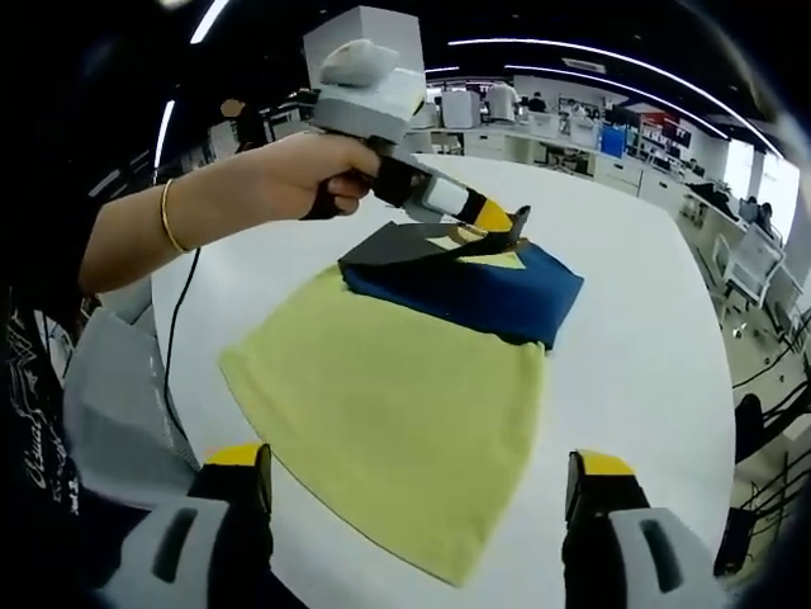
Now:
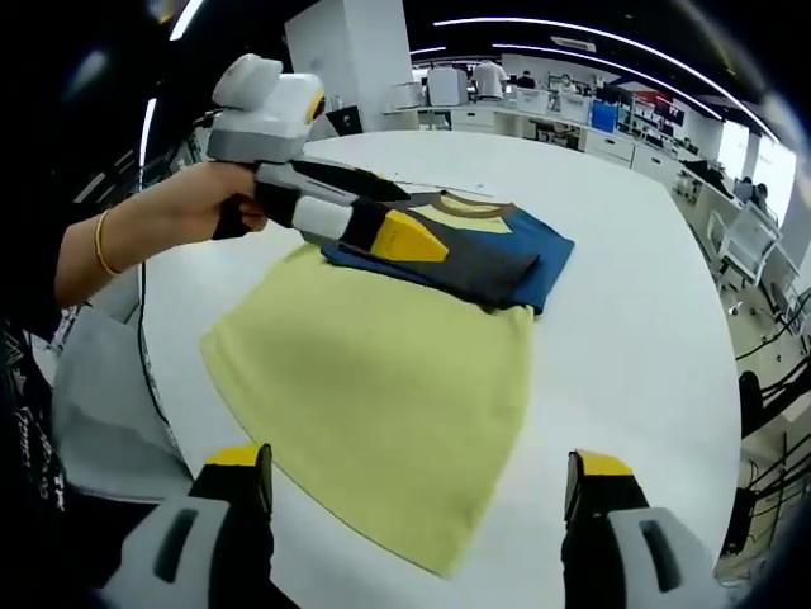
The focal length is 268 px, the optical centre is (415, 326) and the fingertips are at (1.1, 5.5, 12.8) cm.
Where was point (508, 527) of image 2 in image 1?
[516, 541]
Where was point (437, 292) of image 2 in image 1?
[453, 325]
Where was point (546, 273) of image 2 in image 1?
[557, 309]
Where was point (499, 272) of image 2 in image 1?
[513, 305]
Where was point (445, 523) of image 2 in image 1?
[457, 537]
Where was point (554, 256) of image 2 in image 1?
[564, 292]
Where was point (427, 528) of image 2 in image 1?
[442, 541]
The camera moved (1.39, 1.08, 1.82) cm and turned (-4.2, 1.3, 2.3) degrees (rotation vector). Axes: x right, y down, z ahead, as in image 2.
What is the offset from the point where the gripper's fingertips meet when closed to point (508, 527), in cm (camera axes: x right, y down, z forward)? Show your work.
Same point in image 1: (516, 541)
Lens distortion: too large to triangulate
Depth ≈ 13.3 cm
Right of the camera ≈ 6.2 cm
Down from the camera ≈ 13.3 cm
From the fingertips = (right, down, depth) - fingertips = (6.2, 13.3, 13.3) - (1.1, 5.5, 12.8) = (5.1, 7.8, 0.5) cm
Would closing now pinch that exact spot? no
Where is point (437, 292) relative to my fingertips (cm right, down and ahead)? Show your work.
Same point in image 1: (453, 325)
Lens distortion: small
Corrected for the turn = (453, 325) rotated by (4.2, -1.3, -2.3) degrees = (446, 304)
Disparity in y = 304 - 292 = 12 px
Pixels from centre = 304 - 326 = -22 px
Depth = (focal length · move down - pixels from centre · move ahead) / disparity = (268 · 1.08 - (-22) · 1.82) / 12 = (289.44 - (-40.04)) / 12 = 329.48 / 12 = 27.5 cm
Right of the camera = (x - centre x) · depth / focal length = (437 - 415) · 27.5 / 268 = 2.3 cm
Down from the camera = (y - centre y) · depth / focal length = (292 - 326) · 27.5 / 268 = -3.5 cm
From the fingertips = (right, down, depth) - fingertips = (2.3, -3.5, 27.5) - (1.1, 5.5, 12.8) = (1.2, -9.0, 14.7) cm
Would closing now pinch that exact spot? no
